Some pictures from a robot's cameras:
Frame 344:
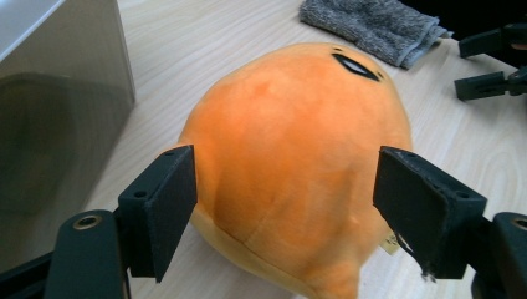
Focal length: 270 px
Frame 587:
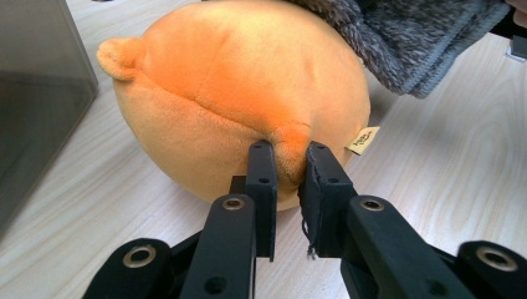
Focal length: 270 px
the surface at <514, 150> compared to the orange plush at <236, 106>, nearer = The orange plush at <236, 106>.
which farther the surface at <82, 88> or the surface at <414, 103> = The surface at <414, 103>.
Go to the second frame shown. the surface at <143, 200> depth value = 179 mm.
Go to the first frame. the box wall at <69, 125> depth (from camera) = 148 mm.
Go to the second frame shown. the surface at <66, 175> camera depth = 187 mm.
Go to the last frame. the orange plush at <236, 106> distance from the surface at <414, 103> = 209 mm.
